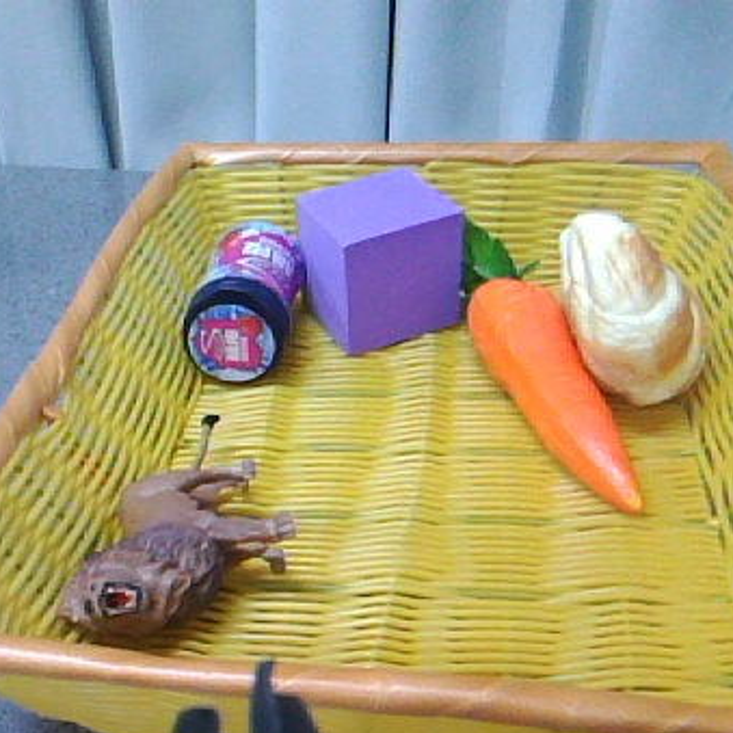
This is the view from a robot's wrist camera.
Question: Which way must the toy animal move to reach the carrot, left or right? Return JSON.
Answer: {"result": "right"}

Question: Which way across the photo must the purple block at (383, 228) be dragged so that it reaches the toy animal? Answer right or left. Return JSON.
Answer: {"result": "left"}

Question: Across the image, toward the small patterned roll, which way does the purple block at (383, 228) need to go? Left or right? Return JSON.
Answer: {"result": "left"}

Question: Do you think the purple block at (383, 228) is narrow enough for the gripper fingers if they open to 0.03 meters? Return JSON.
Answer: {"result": false}

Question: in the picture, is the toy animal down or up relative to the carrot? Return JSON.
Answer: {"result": "down"}

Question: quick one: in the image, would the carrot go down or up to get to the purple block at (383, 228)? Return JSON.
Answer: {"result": "up"}

